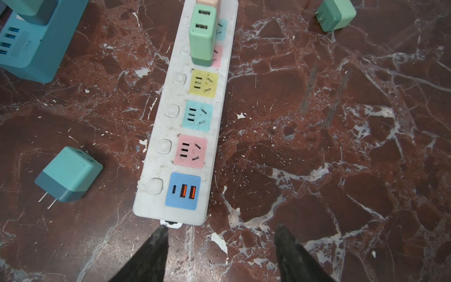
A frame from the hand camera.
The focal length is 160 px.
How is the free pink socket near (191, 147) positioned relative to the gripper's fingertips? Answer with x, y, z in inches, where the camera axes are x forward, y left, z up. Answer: [3.7, 1.2, 1.7]
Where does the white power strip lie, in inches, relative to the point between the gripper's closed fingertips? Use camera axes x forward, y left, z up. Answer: [3.1, 2.4, -0.4]
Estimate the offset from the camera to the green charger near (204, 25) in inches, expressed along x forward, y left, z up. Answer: [6.7, 0.6, 4.6]
